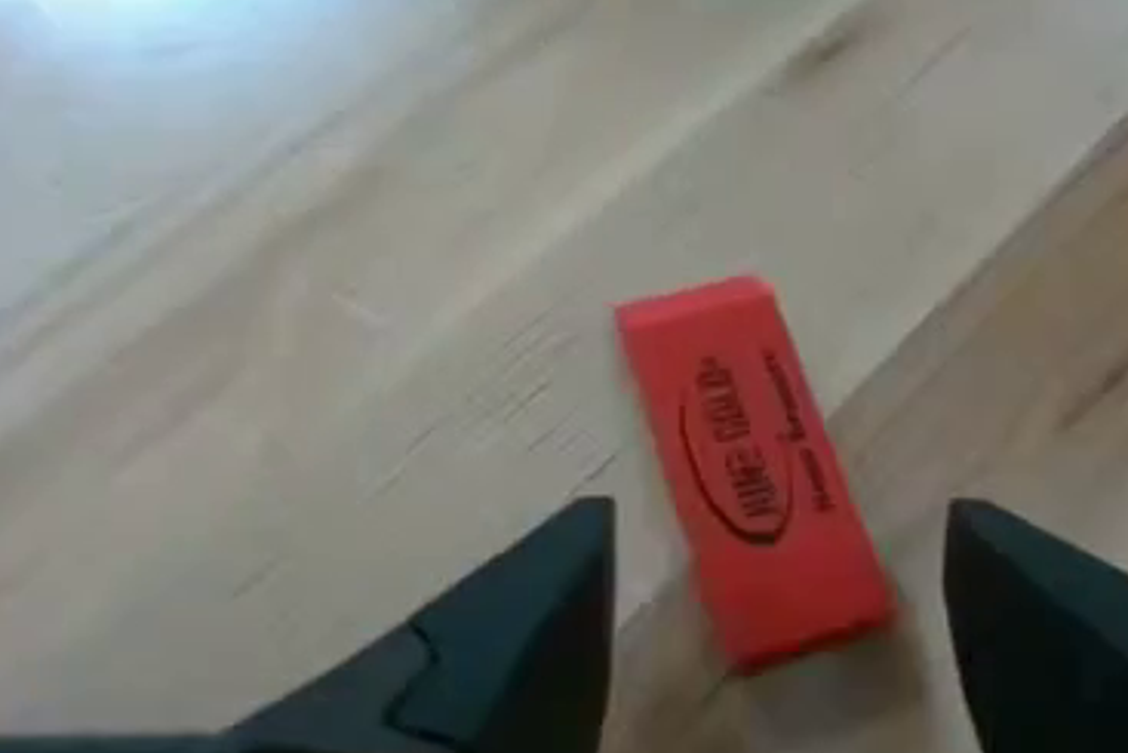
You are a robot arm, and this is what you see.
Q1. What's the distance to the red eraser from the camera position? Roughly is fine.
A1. 12 centimetres

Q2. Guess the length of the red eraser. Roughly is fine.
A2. 5 centimetres

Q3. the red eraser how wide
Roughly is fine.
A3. 2 centimetres

